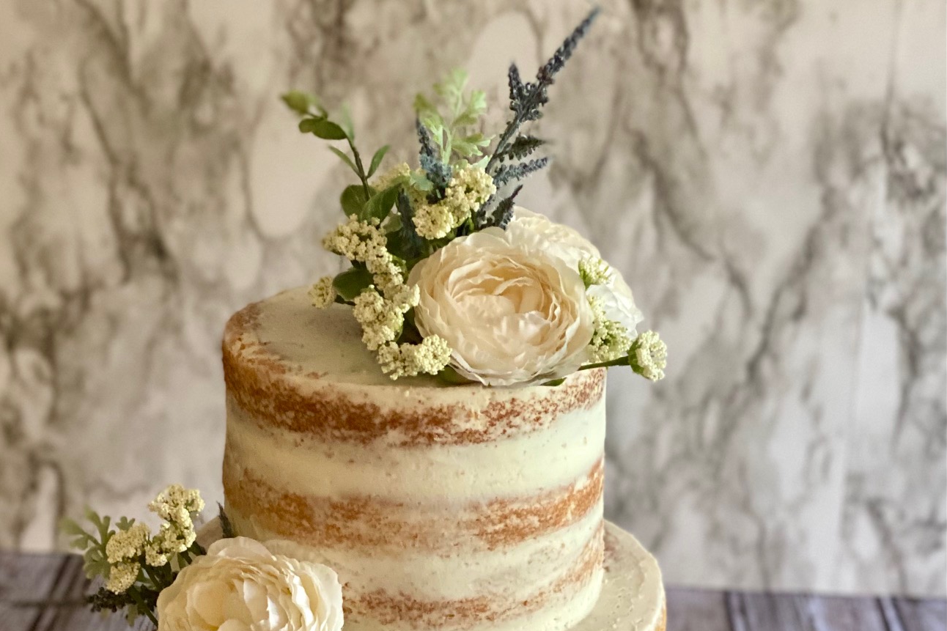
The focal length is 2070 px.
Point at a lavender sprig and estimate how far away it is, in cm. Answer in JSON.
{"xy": [521, 116], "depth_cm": 78.8}
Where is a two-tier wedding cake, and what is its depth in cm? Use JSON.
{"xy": [411, 580], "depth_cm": 81.5}
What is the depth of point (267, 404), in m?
0.810
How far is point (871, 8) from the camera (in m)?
1.096
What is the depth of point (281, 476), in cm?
81.8
